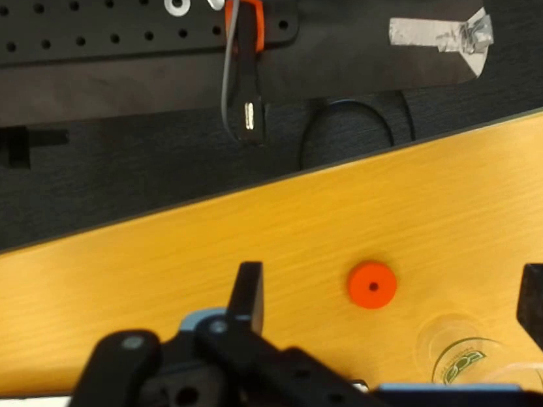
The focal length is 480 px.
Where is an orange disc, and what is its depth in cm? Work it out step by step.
Pixel: (371, 280)
Endpoints: (348, 285), (396, 285)
Size in the image = 396 - 348 = 48 px
Real size ≈ 3.7 cm
Distance from the camera = focal length · real size / size in the image = 480 · 3.7 / 48 = 37.0 cm
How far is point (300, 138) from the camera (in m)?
1.394
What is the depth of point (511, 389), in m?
0.097
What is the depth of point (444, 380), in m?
0.339
